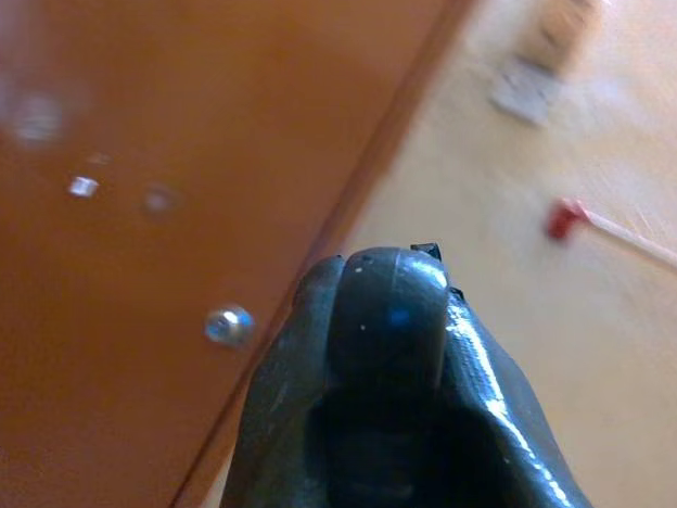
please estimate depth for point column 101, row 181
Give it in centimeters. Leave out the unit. 67.6
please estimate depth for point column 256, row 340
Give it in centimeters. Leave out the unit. 63.3
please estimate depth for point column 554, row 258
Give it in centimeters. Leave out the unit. 57.7
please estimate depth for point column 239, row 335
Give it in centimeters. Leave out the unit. 63.0
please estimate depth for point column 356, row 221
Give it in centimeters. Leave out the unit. 62.1
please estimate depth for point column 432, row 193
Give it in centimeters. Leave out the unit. 60.3
